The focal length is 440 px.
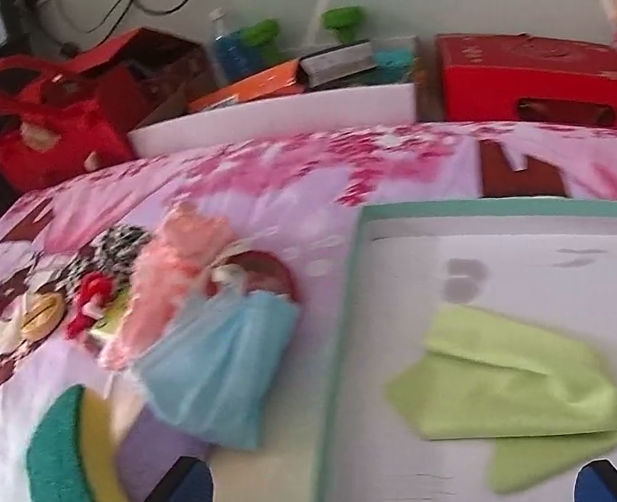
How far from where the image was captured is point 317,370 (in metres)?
0.246

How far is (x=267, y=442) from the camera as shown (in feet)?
0.708

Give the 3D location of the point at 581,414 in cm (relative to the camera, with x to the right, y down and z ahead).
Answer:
(12.5, 7.2, 16.3)

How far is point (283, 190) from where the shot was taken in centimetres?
41.7

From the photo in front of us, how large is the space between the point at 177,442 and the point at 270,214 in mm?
225

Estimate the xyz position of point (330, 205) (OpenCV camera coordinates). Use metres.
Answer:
(0.018, -0.039, 0.379)

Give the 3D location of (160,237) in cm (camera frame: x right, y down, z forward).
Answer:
(-9.3, -1.1, 26.4)

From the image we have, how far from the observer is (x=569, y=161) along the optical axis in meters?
0.364

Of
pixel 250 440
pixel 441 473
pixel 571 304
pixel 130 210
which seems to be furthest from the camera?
pixel 130 210

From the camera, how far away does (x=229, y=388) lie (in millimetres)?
211

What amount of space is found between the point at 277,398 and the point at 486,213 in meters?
0.189

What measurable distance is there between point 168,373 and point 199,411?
0.025 meters

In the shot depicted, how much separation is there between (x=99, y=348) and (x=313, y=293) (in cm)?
17.1

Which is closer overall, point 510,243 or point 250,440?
point 250,440

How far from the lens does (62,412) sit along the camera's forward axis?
0.674ft

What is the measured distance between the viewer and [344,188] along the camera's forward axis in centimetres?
39.7

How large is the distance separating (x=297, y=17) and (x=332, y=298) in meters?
0.664

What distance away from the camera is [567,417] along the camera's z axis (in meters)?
0.165

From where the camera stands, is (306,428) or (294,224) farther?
(294,224)

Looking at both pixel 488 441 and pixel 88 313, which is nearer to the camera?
pixel 488 441

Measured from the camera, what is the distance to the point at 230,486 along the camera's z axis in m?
0.200

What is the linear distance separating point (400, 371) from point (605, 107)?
0.501 metres

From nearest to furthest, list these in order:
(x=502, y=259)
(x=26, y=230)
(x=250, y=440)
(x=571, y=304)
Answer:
(x=250, y=440) < (x=571, y=304) < (x=502, y=259) < (x=26, y=230)
